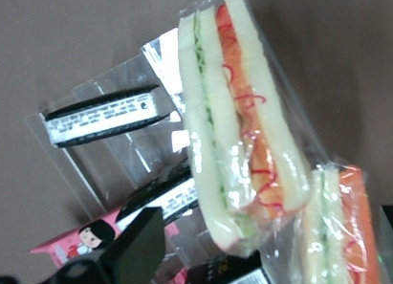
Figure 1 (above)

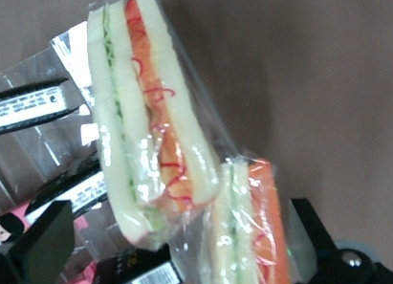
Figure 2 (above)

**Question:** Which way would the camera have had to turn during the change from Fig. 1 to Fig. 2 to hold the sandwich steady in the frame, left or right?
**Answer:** left

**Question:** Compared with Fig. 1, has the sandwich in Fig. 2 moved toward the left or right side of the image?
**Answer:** left

